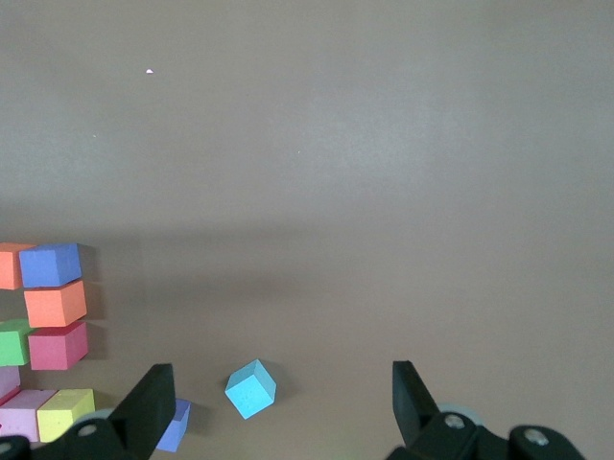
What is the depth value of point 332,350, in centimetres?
About 66.5cm.

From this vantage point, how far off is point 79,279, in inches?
25.3in, roughly.

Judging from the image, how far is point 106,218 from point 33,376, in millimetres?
About 333mm, straight-line.

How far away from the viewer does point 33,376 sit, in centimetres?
67.7cm, roughly.

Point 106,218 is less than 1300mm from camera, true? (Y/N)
Y

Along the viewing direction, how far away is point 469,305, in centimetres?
Maybe 65.1cm.

